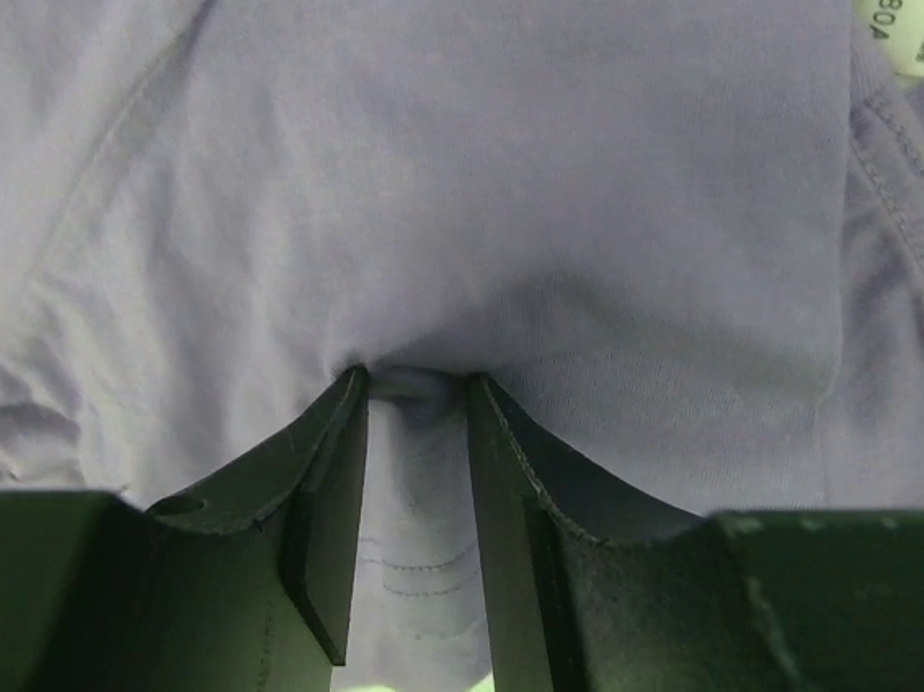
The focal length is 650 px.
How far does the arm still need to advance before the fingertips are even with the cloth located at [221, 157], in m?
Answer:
0.04 meters
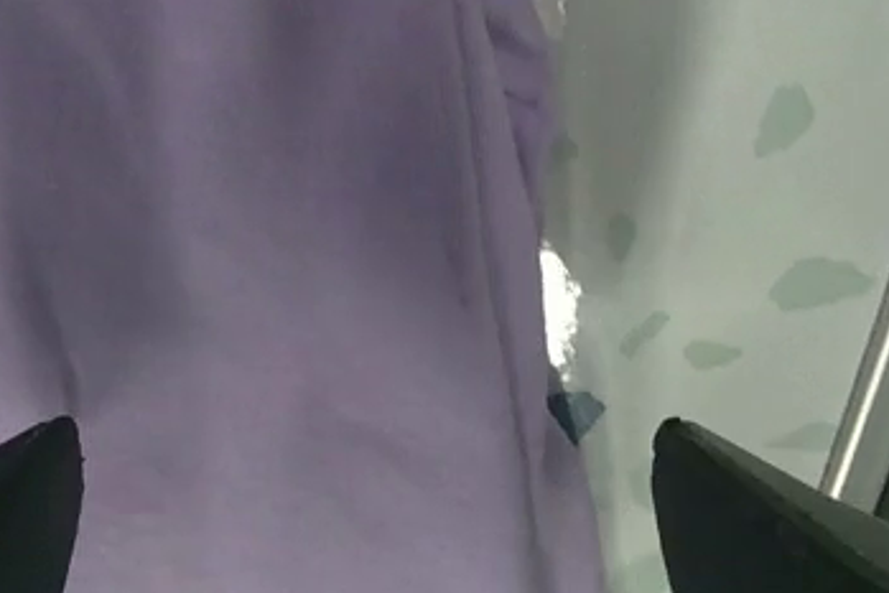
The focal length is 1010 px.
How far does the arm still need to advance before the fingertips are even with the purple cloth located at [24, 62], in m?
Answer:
0.03 meters
